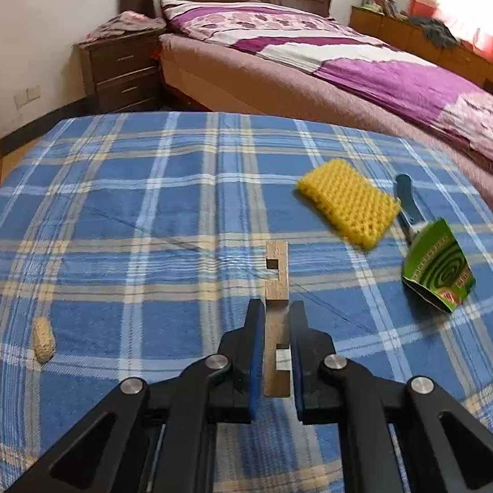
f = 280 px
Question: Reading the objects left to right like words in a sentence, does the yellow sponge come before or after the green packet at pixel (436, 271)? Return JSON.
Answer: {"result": "before"}

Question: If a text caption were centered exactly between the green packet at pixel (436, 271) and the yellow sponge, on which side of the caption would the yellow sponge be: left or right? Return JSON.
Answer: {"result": "left"}

